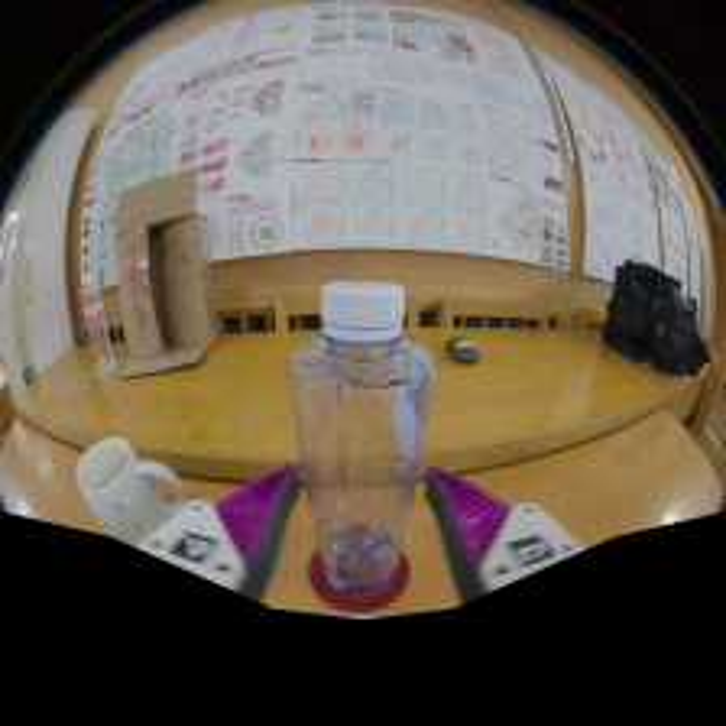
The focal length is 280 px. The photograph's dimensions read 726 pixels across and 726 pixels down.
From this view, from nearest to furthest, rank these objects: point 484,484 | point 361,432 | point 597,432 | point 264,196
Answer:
point 361,432, point 484,484, point 597,432, point 264,196

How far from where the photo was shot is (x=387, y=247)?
2.156 ft

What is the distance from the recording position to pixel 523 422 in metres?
0.326

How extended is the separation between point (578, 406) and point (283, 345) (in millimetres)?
577

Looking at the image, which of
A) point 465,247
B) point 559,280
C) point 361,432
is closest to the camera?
point 361,432

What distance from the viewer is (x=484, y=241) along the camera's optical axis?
0.661 meters

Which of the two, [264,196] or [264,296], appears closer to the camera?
[264,196]

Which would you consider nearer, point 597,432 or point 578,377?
point 597,432

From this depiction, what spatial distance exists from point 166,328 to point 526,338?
0.876 metres

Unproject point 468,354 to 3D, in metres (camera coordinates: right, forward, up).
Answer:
(0.191, 0.493, 0.013)

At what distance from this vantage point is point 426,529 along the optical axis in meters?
0.244

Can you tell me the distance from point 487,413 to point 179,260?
636mm

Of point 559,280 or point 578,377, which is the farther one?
point 559,280

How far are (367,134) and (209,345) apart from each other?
636 mm

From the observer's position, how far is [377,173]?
0.579 m

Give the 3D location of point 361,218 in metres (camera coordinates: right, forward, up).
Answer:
(-0.005, 0.623, 0.345)

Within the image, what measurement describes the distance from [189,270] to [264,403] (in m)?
0.356

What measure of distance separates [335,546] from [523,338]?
685mm

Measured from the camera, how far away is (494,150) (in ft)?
1.806

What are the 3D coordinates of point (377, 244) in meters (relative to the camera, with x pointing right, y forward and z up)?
(0.035, 0.652, 0.286)

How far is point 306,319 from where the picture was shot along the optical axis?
2.351 feet

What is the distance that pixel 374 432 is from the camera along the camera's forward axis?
0.103 meters

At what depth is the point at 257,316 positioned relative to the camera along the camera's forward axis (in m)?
0.722
